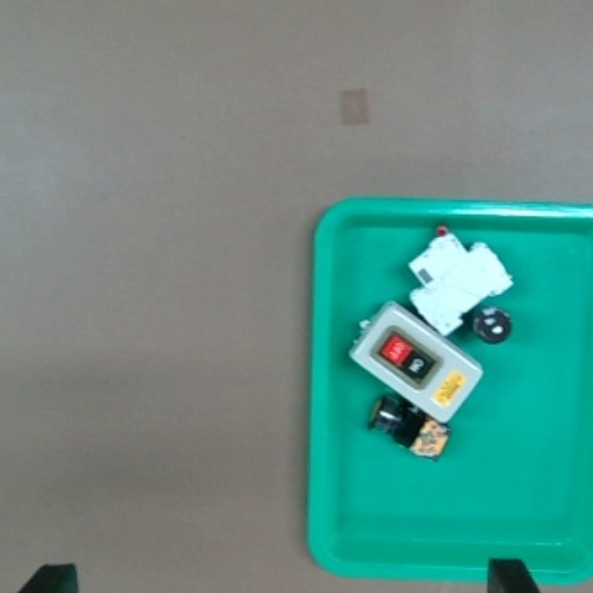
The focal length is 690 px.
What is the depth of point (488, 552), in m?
0.621
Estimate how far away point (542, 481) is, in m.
0.621
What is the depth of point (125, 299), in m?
0.622
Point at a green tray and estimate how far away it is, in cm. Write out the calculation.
Location: (522, 484)
Endpoints: (461, 578), (474, 202)
Size in the image = sqrt((474 - 461)^2 + (578 - 202)^2) = 376 px
True size: about 32.9 cm
Distance = focal length * true size / size in the image = 690 * 32.9 / 376 = 60.4 cm
